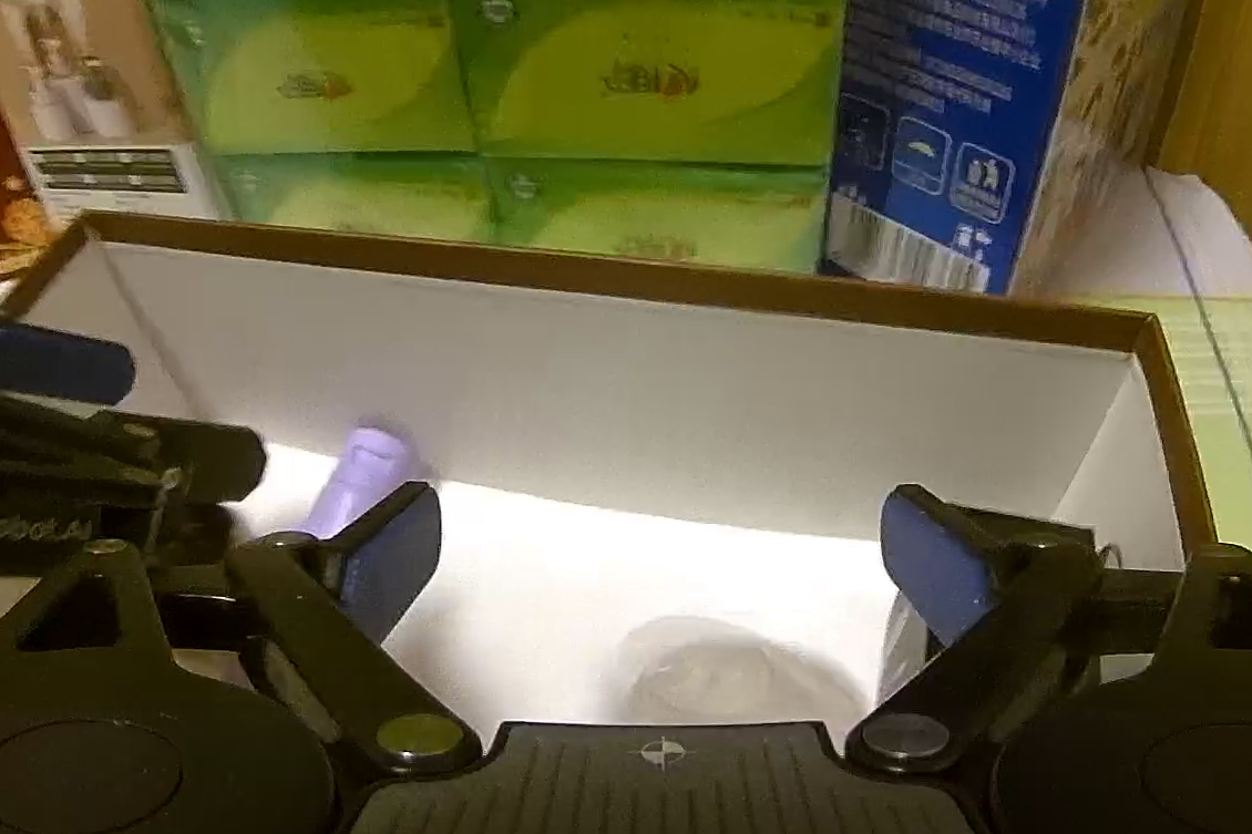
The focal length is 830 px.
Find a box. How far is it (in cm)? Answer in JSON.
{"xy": [581, 59], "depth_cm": 27.5}
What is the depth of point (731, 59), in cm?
26.8
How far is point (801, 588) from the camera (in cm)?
25.8
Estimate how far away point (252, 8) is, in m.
0.27
